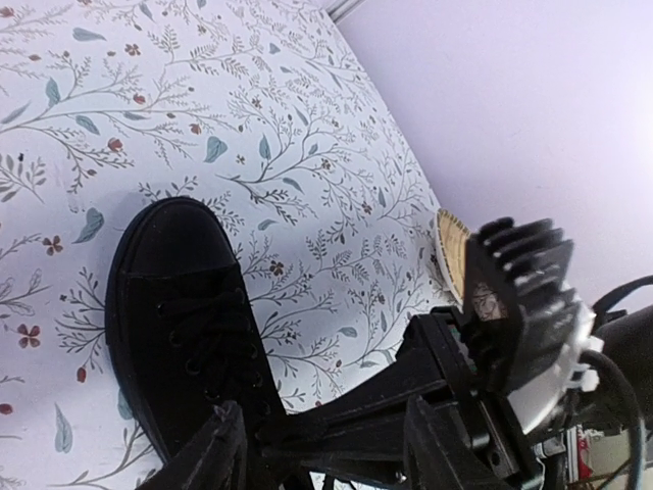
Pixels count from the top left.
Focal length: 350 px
How much reach is still needed along the approach axis to get level with the black shoe at column 185, row 342? Reply in plain English.
The gripper's remaining advance to be level with the black shoe at column 185, row 342 is 0.062 meters.
Relative to the gripper, how far over to the left or right is the black shoe at column 185, row 342? Reply in plain English.
To be in line with the black shoe at column 185, row 342, the fingertips should slide 0.071 meters to the left.
